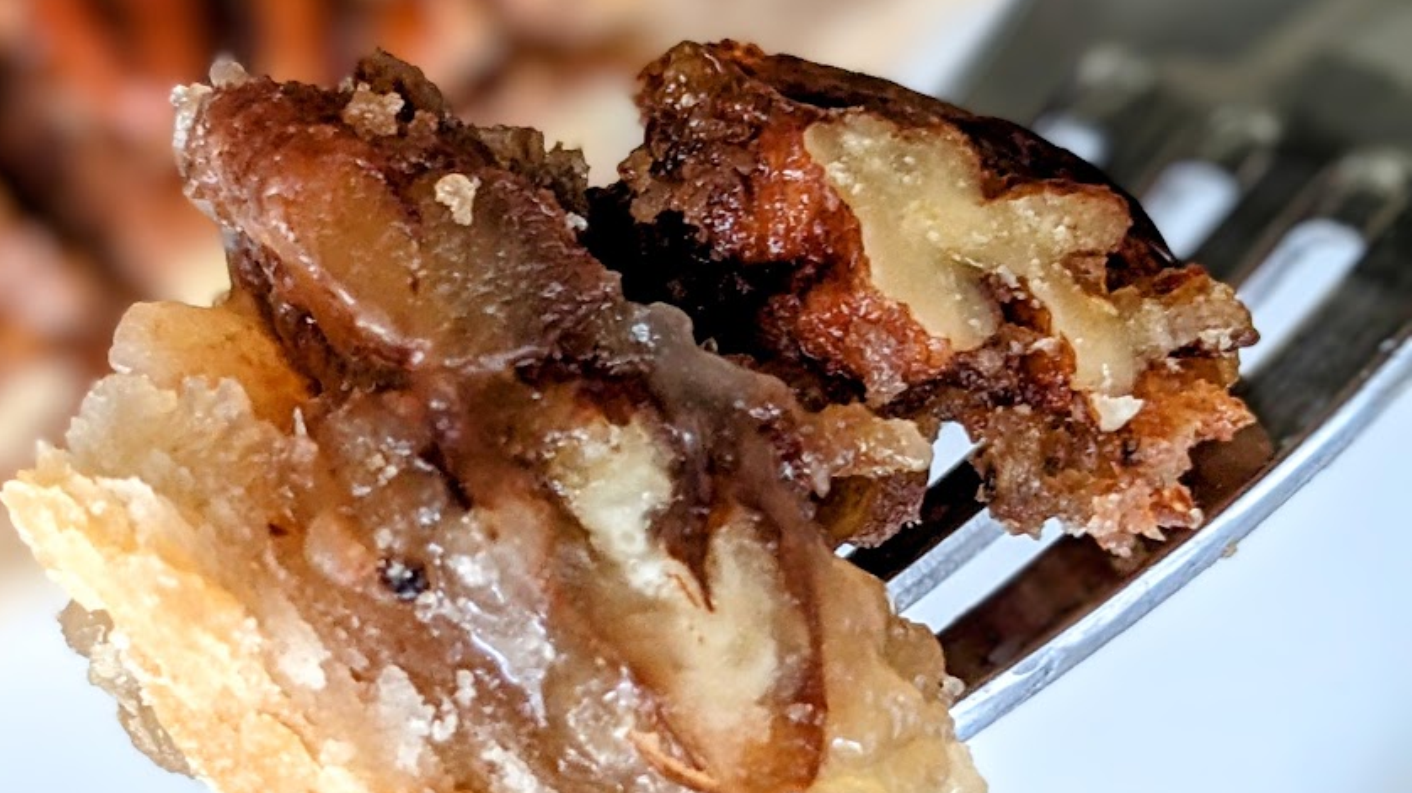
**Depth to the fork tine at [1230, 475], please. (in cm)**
9.8 cm

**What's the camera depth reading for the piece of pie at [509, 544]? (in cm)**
8.3 cm

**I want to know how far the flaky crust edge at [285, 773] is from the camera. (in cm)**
8.5 cm

